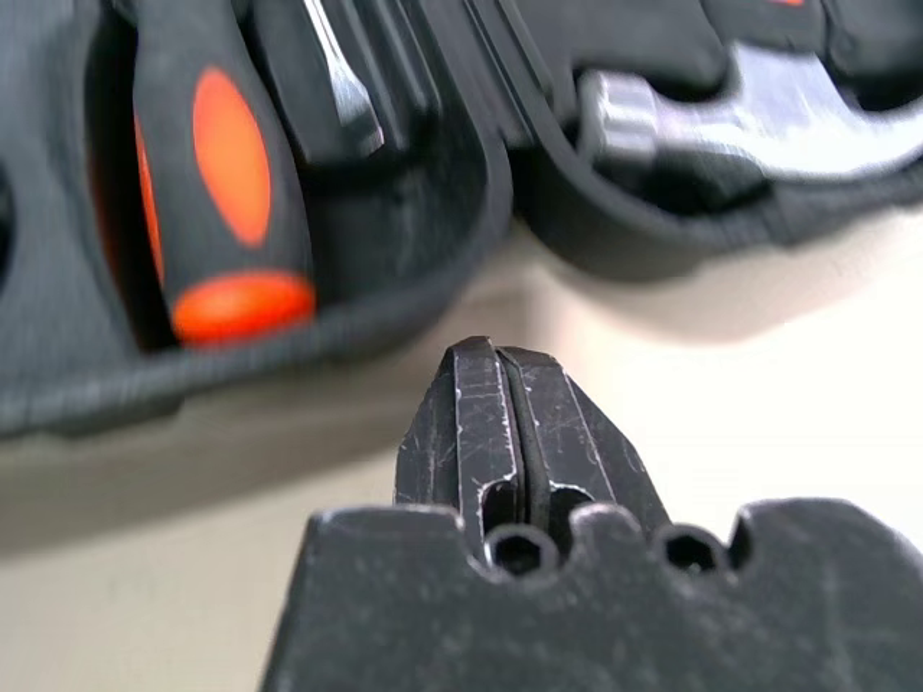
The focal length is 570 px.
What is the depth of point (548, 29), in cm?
12.1
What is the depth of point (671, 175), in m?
0.115
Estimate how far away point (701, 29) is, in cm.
12.5
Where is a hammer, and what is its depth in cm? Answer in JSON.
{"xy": [754, 121], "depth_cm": 11.7}
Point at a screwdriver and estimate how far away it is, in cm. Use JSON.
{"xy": [225, 216], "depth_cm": 9.0}
